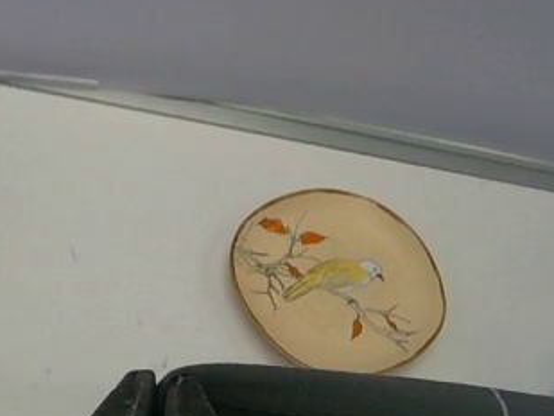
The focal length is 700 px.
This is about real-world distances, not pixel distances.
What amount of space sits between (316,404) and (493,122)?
693 mm

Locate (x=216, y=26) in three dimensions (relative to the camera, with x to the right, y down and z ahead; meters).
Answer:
(-0.061, -0.173, 0.703)

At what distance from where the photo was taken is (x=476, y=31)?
70.5 cm

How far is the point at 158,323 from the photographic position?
59.2 cm

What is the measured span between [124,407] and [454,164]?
2.408 ft

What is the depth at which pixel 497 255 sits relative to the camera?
73.9cm

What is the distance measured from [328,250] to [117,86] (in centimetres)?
28.9

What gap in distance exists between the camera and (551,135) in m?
0.812

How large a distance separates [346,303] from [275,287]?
0.067m

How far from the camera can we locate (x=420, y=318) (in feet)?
2.126

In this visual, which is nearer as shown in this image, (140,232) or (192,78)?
(140,232)

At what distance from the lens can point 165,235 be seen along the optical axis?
0.649 meters

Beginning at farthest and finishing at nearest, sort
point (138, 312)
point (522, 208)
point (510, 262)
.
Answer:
point (522, 208) > point (510, 262) > point (138, 312)

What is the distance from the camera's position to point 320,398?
0.510 ft

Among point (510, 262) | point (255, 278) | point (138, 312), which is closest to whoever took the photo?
point (138, 312)

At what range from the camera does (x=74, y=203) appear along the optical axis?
0.646m

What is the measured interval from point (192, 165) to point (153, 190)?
0.175 feet

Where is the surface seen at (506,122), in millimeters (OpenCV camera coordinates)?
(241, -87, 799)

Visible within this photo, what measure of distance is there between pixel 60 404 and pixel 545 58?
55.5 centimetres

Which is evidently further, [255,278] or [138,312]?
[255,278]

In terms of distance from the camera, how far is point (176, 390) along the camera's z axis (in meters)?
0.125

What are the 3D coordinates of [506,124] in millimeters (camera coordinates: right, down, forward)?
(242, -85, 801)

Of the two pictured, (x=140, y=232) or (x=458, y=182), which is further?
(x=458, y=182)
